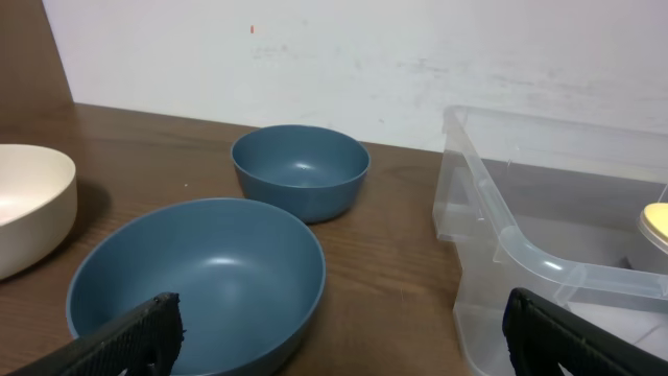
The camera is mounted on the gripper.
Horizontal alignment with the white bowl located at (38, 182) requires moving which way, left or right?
Looks like left.
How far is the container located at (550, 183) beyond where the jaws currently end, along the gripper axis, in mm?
310 millimeters.
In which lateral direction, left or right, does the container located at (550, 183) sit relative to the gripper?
That's right.
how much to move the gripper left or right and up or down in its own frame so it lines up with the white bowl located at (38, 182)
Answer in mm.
Move the gripper 312 millimeters to the left and 76 millimeters down.
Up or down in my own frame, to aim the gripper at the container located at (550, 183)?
For pointing at the container located at (550, 183), the required vertical shift in gripper coordinates is down.
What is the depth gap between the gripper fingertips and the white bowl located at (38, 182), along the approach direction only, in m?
Still 0.25 meters.
